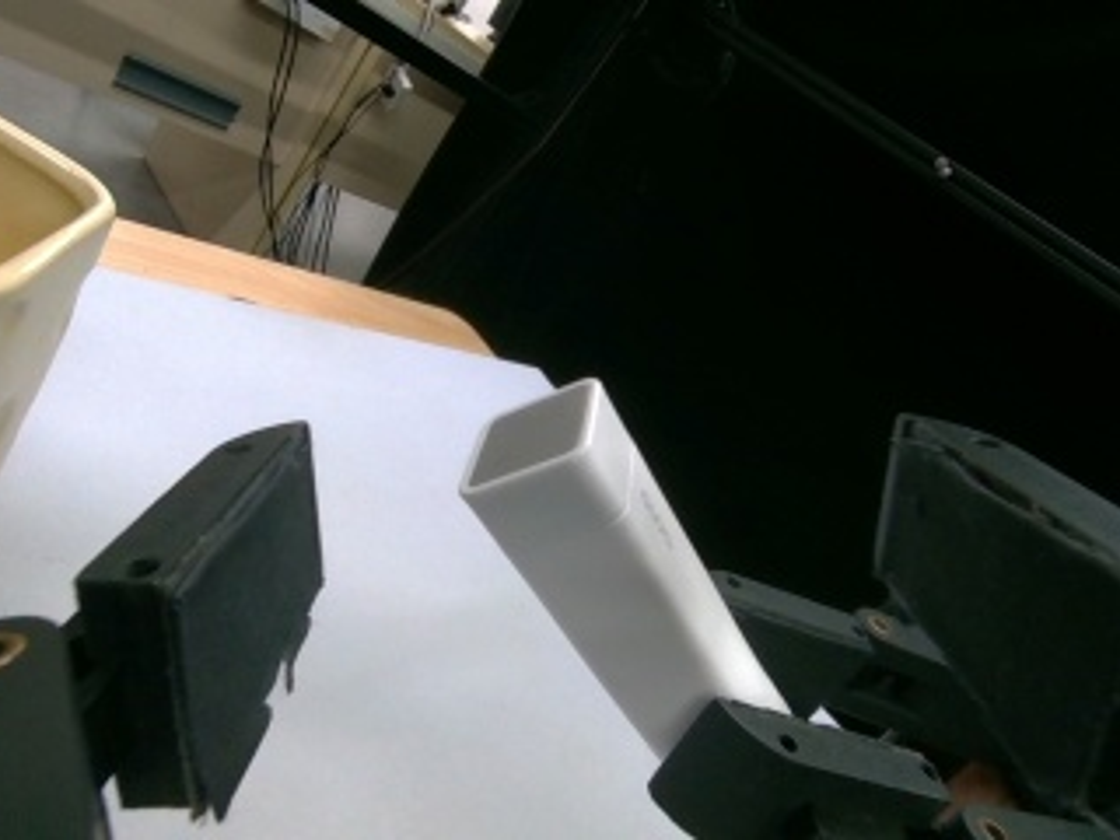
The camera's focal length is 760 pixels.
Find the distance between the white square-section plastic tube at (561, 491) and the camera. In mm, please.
103
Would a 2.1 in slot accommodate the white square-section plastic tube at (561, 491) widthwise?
Yes.
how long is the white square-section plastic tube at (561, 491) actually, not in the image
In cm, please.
5.6
